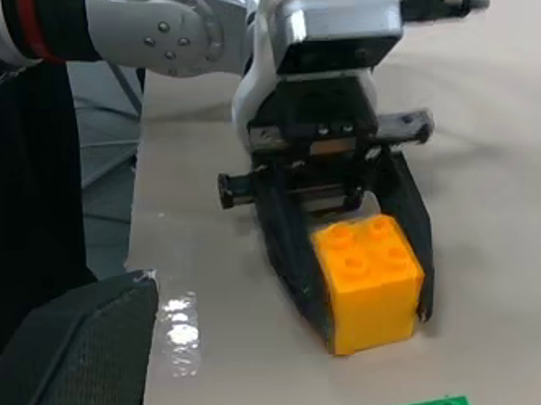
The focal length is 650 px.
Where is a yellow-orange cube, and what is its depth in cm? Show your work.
Position in the image: (370, 265)
Edges: (361, 221), (382, 343)
Apparent size = √((382 - 361)² + (343 - 221)²) = 124 px
True size ≈ 4.6 cm
Depth = focal length · true size / apparent size = 650 · 4.6 / 124 = 24.1 cm
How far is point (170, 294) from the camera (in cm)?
26.6
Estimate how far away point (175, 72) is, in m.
0.312
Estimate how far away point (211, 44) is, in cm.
29.7
